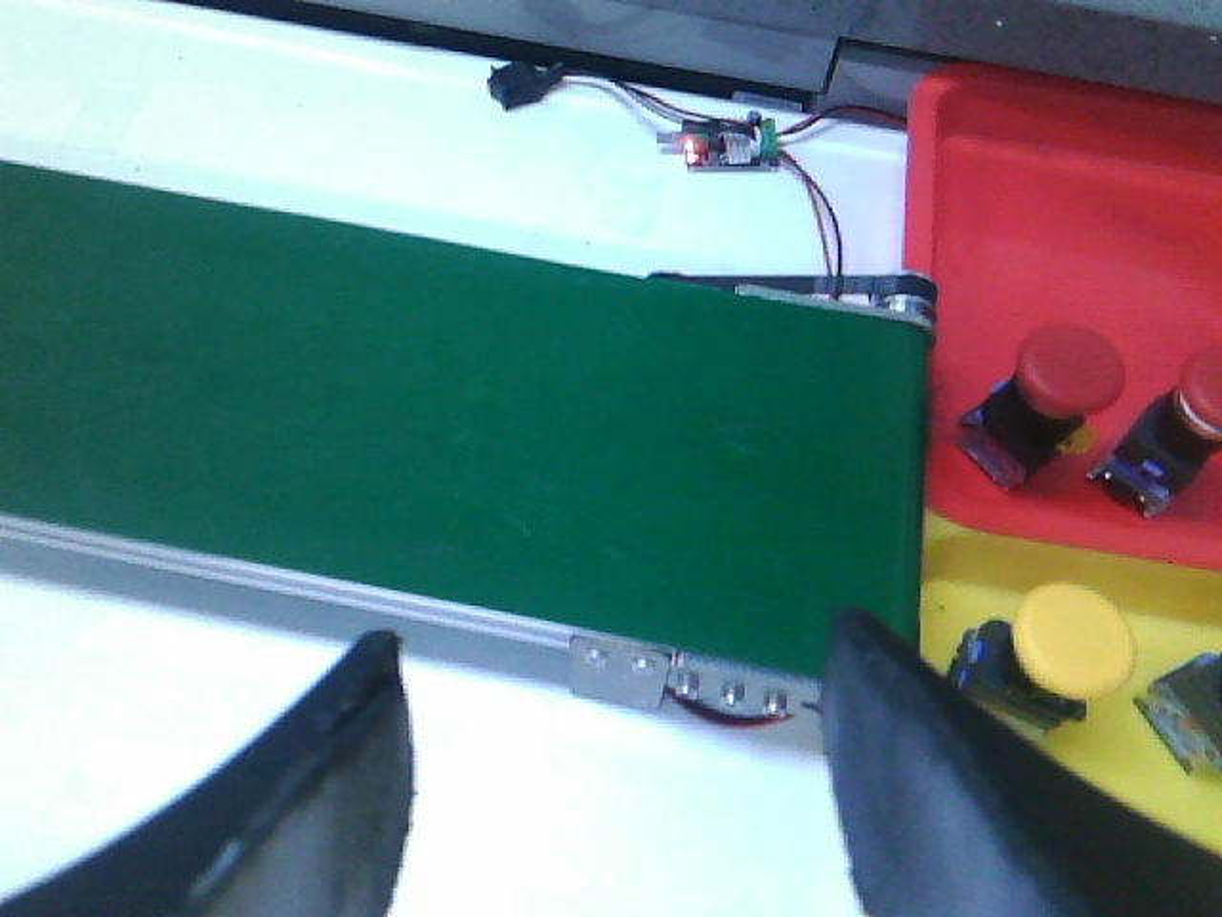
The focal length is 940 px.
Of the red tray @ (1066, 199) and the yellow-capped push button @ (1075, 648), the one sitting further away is the red tray.
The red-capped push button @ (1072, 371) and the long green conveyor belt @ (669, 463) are 6.0 in apart.
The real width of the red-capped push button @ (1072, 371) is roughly 1.5 in.
